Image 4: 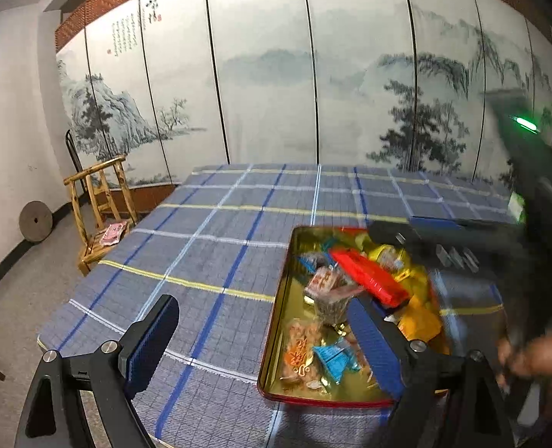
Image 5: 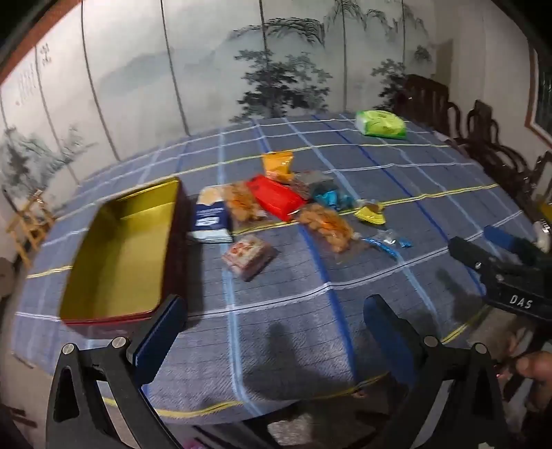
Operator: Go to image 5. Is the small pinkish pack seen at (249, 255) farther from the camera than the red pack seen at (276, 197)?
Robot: No
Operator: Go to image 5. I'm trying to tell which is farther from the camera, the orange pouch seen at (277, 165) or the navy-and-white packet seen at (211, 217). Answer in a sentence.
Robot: Out of the orange pouch seen at (277, 165) and the navy-and-white packet seen at (211, 217), the one further from the camera is the orange pouch.
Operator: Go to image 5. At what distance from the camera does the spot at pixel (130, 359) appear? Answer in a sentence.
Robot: As far as I can tell, the spot at pixel (130, 359) is 5.6 centimeters from the camera.
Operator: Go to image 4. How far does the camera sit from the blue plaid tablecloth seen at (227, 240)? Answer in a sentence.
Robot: The blue plaid tablecloth seen at (227, 240) appears at a camera distance of 40.3 centimeters.
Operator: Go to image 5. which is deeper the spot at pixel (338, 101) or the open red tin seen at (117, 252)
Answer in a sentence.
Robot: Out of the spot at pixel (338, 101) and the open red tin seen at (117, 252), the one further from the camera is the spot at pixel (338, 101).
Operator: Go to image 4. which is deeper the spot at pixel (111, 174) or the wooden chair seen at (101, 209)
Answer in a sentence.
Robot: Seen from the camera, of the spot at pixel (111, 174) and the wooden chair seen at (101, 209) the further one is the spot at pixel (111, 174).
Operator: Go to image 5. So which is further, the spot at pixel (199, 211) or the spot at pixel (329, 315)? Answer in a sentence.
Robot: Measured from the camera, the farther of the spot at pixel (199, 211) and the spot at pixel (329, 315) is the spot at pixel (199, 211).
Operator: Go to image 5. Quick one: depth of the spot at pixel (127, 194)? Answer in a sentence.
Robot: The distance from the camera to the spot at pixel (127, 194) comes out to 30.8 centimeters.
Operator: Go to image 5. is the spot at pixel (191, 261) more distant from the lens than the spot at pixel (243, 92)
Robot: No
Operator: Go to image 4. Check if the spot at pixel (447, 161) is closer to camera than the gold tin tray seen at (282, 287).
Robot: No
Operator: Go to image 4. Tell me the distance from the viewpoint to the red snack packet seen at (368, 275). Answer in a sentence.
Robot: The z-distance from the camera to the red snack packet seen at (368, 275) is 24.3 centimeters.
